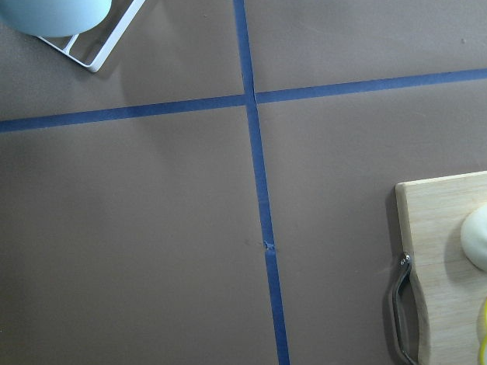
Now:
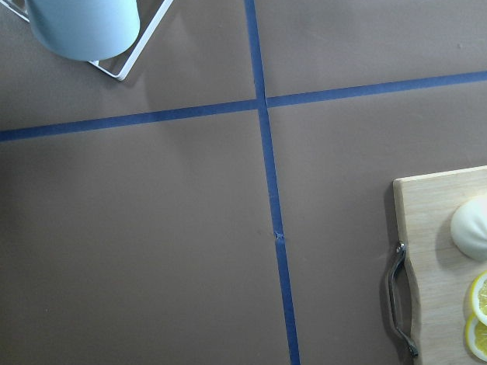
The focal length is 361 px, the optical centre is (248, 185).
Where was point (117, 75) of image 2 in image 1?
[89, 65]
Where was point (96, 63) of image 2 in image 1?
[67, 51]
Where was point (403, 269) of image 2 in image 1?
[408, 285]
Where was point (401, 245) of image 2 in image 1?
[406, 256]
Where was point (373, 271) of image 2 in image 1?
[375, 287]
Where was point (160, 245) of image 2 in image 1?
[134, 256]
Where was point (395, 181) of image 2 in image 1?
[398, 185]
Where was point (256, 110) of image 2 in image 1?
[244, 106]
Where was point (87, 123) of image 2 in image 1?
[55, 118]
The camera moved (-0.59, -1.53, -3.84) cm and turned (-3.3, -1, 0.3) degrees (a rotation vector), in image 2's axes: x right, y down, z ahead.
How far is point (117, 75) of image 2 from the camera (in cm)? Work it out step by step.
Match in image 1: (89, 65)
Lens distortion: small
Corrected for the turn = (89, 65) rotated by (3.3, 1, -0.3) degrees = (93, 43)
Shift in y = 43 - 75 = -32 px
Pixels from centre = 43 - 185 = -142 px
Depth = (focal length * move down - pixels from centre * move ahead) / shift = (361 * (-1.53) - (-142) * (-3.84)) / (-32) = (-552.33 - 545.28) / (-32) = -1097.61 / (-32) = 34.3 cm
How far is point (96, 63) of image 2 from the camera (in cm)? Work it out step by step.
Match in image 1: (67, 51)
Lens distortion: small
Corrected for the turn = (67, 51) rotated by (3.3, 1, -0.3) degrees = (70, 29)
Shift in y = 29 - 63 = -34 px
Pixels from centre = 29 - 185 = -156 px
Depth = (focal length * move down - pixels from centre * move ahead) / shift = (361 * (-1.53) - (-156) * (-3.84)) / (-34) = (-552.33 - 599.04) / (-34) = -1151.37 / (-34) = 33.9 cm
